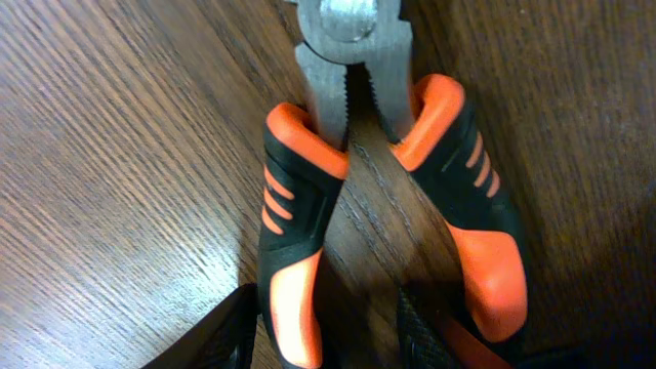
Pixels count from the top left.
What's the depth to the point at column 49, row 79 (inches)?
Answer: 2.7 in or so.
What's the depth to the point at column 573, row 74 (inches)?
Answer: 2.8 in or so.
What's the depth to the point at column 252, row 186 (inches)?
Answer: 3.2 in or so.
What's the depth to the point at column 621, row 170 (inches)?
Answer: 3.2 in or so.
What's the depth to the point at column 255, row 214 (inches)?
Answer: 3.3 in or so.
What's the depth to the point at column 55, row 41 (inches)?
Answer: 2.6 in or so.
